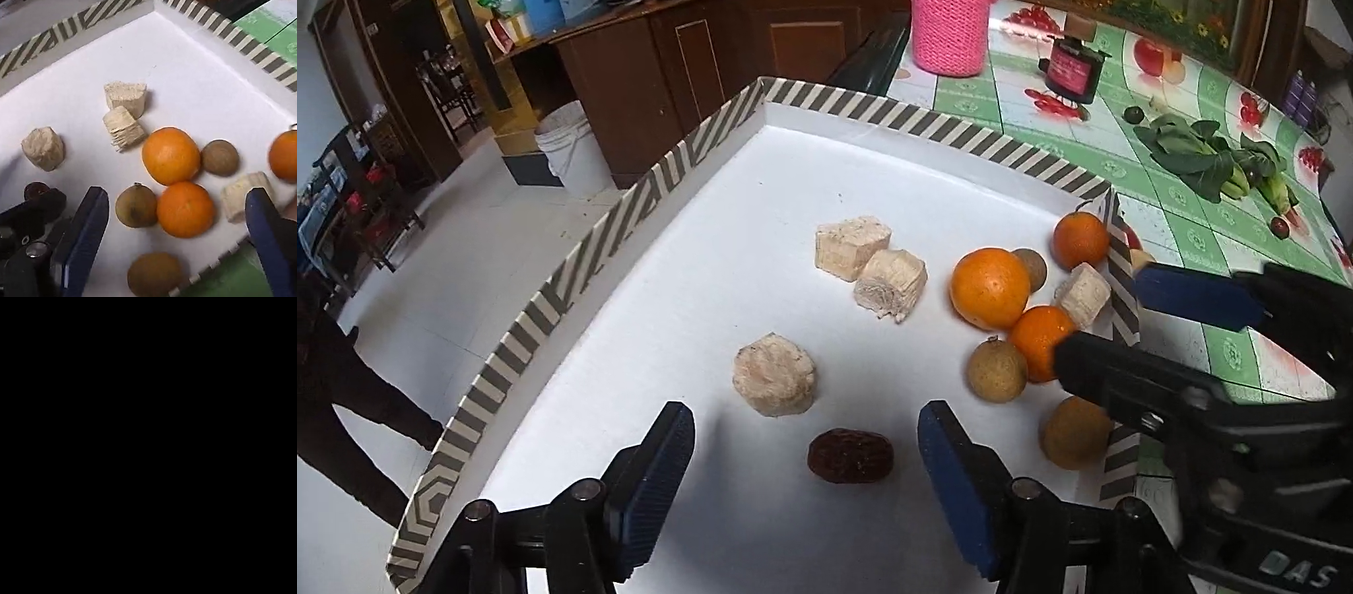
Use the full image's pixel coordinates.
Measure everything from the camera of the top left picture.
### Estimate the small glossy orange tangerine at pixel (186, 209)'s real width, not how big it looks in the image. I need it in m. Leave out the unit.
0.031

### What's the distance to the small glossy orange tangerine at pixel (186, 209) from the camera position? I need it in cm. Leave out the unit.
14.0

